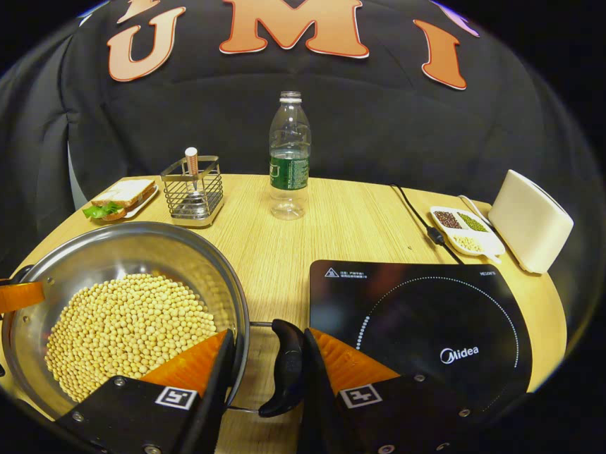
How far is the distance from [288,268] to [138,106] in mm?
642

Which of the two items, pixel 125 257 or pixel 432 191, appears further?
pixel 432 191

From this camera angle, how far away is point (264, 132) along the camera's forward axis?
0.511 metres

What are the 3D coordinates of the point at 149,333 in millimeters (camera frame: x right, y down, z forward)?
(-139, 114, 153)

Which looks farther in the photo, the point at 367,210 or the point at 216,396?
the point at 367,210

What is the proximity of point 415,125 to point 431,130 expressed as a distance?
2.06 inches

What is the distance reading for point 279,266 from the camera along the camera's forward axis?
11.32 inches

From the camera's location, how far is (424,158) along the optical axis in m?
0.523

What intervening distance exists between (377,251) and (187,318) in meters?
0.273

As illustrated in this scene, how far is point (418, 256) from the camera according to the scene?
1.054 ft

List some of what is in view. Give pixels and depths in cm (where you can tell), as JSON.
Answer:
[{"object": "water bottle", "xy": [289, 154]}, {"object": "wire holder", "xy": [192, 189]}, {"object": "black induction cooktop", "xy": [420, 316]}, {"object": "white box", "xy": [529, 221]}, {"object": "plate", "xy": [144, 202], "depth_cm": 36.6}, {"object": "pot", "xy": [116, 252], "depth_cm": 19.4}]

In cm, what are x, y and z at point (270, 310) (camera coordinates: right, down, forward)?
(-3.3, 10.3, 22.8)

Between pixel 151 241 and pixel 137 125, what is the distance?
1.755ft

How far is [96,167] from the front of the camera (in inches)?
18.92

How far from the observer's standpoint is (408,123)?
467mm

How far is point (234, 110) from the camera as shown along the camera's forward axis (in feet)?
1.536

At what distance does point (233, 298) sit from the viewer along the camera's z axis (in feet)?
0.501
